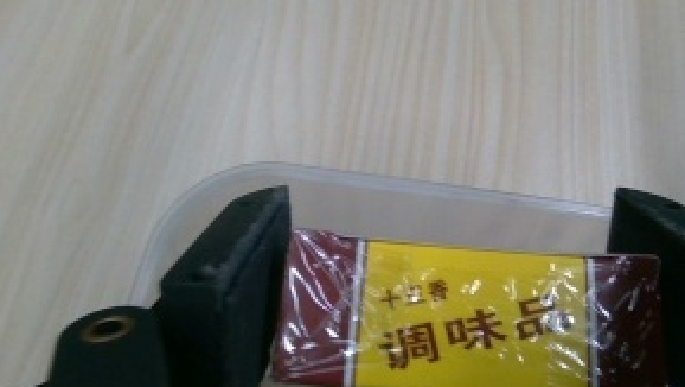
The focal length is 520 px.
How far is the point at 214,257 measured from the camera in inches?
2.91

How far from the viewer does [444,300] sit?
0.075 metres

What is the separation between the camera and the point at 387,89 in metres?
0.239

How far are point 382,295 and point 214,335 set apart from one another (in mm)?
24

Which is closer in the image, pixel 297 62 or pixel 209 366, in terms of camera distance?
pixel 209 366

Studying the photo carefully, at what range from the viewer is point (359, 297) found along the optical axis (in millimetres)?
76

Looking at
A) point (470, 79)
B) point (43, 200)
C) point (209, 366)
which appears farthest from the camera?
point (470, 79)

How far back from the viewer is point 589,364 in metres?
0.071

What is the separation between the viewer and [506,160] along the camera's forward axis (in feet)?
0.739

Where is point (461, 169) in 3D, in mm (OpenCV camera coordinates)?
(53, -11, 224)

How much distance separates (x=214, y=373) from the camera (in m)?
0.071

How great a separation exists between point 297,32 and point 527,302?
20.5 cm

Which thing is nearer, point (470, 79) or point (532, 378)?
point (532, 378)

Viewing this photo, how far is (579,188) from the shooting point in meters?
0.220

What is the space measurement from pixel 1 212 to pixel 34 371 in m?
0.064

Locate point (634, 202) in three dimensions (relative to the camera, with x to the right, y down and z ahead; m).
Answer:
(0.053, 0.002, 0.088)

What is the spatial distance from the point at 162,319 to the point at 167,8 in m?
0.218

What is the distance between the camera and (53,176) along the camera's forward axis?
0.728ft

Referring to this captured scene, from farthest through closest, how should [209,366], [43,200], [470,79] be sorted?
[470,79] → [43,200] → [209,366]

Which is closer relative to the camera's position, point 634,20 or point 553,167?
point 553,167

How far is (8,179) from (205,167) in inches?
2.98

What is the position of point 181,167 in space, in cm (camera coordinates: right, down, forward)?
(-6.6, -1.1, 22.4)

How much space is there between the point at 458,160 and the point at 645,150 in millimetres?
91
